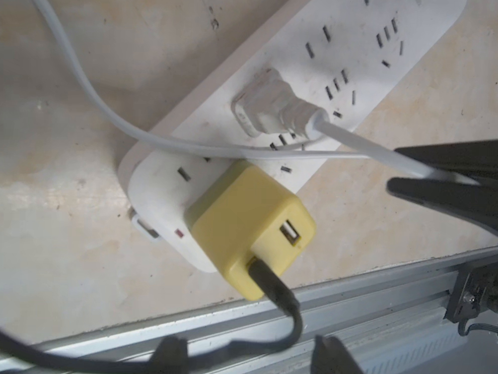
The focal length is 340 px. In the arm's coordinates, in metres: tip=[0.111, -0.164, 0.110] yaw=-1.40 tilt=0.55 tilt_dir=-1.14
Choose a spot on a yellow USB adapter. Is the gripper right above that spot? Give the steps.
Yellow USB adapter: at (251, 220)
Where the gripper would land: (151, 209)
Error right in the image ≈ 0.029 m
Error up in the image ≈ 0.006 m (measured in the arm's xy plane; from this camera angle, the point appears below the landing spot)
Image right, in the arm's axes = (cos(yaw), sin(yaw)) = (cos(-1.40), sin(-1.40)) = (0.170, -0.985)
Image up, in the arm's axes = (-sin(yaw), cos(yaw)) = (0.985, 0.170)
Move = error right × image right + error up × image up = 0.029 × (0.170, -0.985) + 0.006 × (0.985, 0.170) = (0.011, -0.028) m
Goal = tip + move = (0.111, -0.164) + (0.011, -0.028) = (0.122, -0.192) m
Distance to move = √(0.011² + (-0.028)²) = 0.030 m
Lined up (within 0.02 m)? 0.030 ≥ 0.02, so no
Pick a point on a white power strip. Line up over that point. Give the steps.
White power strip: at (399, 7)
Where the gripper would land: (151, 209)
Error right in the image ≈ 0.143 m
Error up in the image ≈ 0.084 m
Image right, in the arm's axes = (cos(yaw), sin(yaw)) = (cos(-1.40), sin(-1.40)) = (0.170, -0.985)
Image up, in the arm's axes = (-sin(yaw), cos(yaw)) = (0.985, 0.170)
Move = error right × image right + error up × image up = 0.143 × (0.170, -0.985) + 0.084 × (0.985, 0.170) = (0.107, -0.127) m
Goal = tip + move = (0.111, -0.164) + (0.107, -0.127) = (0.218, -0.291) m
Distance to move = √(0.107² + (-0.127)²) = 0.166 m
Lined up to begin with (within 0.02 m)? 0.166 ≥ 0.02, so no
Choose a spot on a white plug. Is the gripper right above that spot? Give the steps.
White plug: at (268, 108)
Where the gripper would land: (151, 209)
Error right in the image ≈ 0.048 m
Error up in the image ≈ 0.044 m
Image right, in the arm's axes = (cos(yaw), sin(yaw)) = (cos(-1.40), sin(-1.40)) = (0.170, -0.985)
Image up, in the arm's axes = (-sin(yaw), cos(yaw)) = (0.985, 0.170)
Move = error right × image right + error up × image up = 0.048 × (0.170, -0.985) + 0.044 × (0.985, 0.170) = (0.051, -0.040) m
Goal = tip + move = (0.111, -0.164) + (0.051, -0.040) = (0.162, -0.204) m
Distance to move = √(0.051² + (-0.040)²) = 0.065 m
Lined up (within 0.02 m)? 0.065 ≥ 0.02, so no
